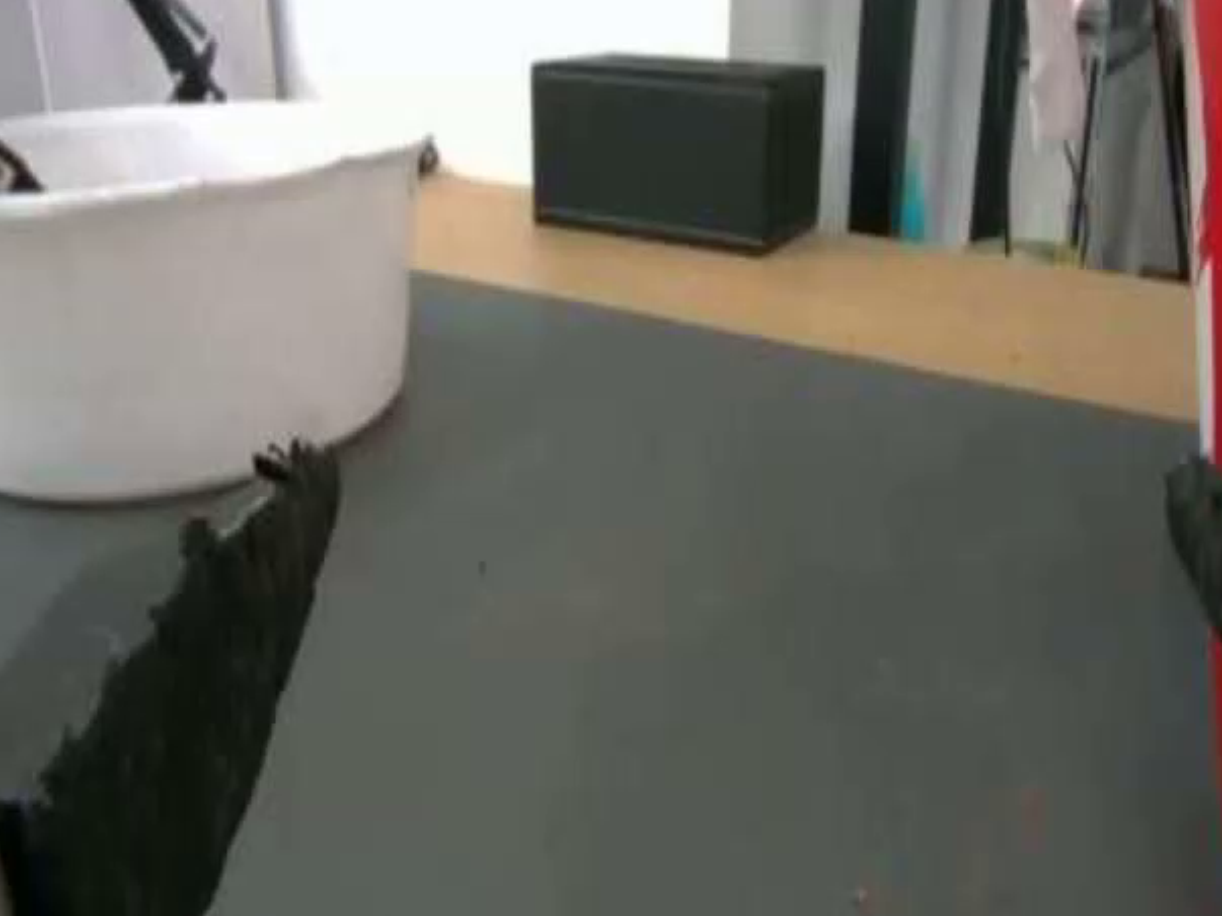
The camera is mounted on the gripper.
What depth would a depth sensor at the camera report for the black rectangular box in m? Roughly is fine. 0.74 m
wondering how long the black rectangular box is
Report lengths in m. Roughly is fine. 0.23 m
